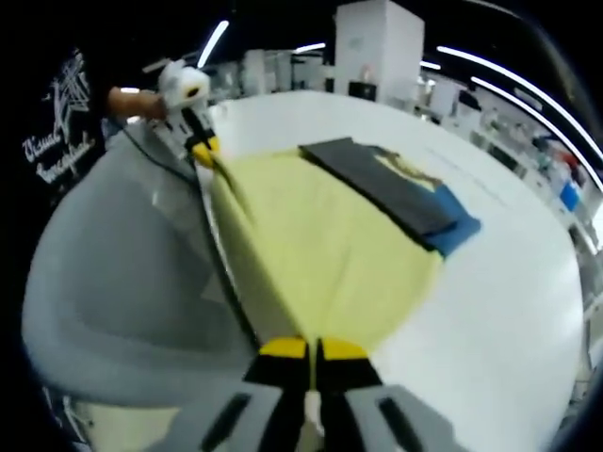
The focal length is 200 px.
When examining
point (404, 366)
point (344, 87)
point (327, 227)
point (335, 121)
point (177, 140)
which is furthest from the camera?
point (344, 87)

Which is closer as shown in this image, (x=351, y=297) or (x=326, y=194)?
(x=351, y=297)

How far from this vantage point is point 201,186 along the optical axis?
12.25 inches

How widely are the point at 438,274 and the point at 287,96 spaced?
140.0 centimetres

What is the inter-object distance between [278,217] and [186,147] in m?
0.21

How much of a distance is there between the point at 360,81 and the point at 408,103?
72.0 cm

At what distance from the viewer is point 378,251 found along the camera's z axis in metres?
0.18

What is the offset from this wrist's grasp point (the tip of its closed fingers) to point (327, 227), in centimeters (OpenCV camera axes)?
(0.7, -7.1, 7.8)

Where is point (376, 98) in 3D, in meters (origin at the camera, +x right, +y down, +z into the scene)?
(0.915, -1.970, 2.075)

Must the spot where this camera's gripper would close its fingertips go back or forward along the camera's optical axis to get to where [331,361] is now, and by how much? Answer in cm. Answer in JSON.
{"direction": "back", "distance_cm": 4.5}

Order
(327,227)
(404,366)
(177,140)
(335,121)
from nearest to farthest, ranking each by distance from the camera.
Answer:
(404,366), (327,227), (177,140), (335,121)

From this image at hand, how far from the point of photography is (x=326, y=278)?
0.16m

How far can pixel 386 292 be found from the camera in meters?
0.16

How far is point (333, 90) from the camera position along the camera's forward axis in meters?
2.58

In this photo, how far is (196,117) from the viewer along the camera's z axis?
245mm

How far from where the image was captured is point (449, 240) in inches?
8.19

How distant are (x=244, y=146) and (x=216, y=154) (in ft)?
0.57

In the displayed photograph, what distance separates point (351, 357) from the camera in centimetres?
8.5

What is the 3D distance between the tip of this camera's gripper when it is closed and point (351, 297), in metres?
0.03

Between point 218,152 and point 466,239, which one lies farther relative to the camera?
point 218,152

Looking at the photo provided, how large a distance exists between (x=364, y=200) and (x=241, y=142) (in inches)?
14.59

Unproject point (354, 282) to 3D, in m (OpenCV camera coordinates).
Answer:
(0.038, 0.033, 0.161)

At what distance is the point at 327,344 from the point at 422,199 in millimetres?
261

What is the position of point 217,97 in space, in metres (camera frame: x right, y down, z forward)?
(-2.316, -3.637, 3.584)

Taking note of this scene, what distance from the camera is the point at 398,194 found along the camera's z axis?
25.4cm

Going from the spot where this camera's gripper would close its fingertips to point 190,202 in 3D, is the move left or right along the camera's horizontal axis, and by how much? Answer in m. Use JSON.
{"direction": "left", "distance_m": 0.206}
